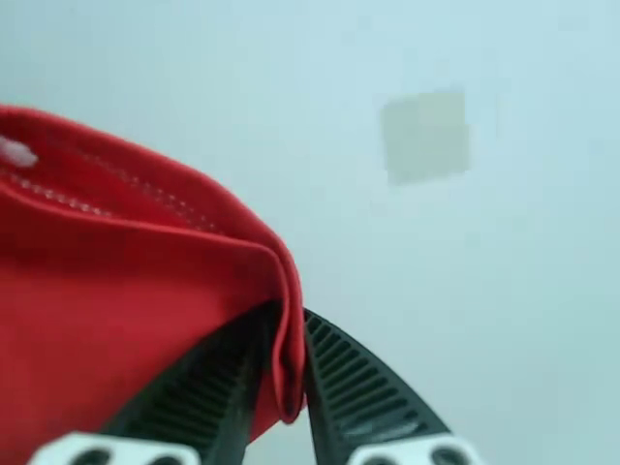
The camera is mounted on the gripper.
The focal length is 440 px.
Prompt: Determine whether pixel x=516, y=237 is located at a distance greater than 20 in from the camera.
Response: No

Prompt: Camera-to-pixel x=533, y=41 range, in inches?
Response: 12.1 in

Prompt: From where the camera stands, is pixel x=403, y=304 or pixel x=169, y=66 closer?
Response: Pixel x=169, y=66

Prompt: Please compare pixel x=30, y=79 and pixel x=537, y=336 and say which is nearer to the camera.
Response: Pixel x=30, y=79

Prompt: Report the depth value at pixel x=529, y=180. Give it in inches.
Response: 12.8 in

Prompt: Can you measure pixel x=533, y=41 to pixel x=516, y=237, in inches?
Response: 5.5 in

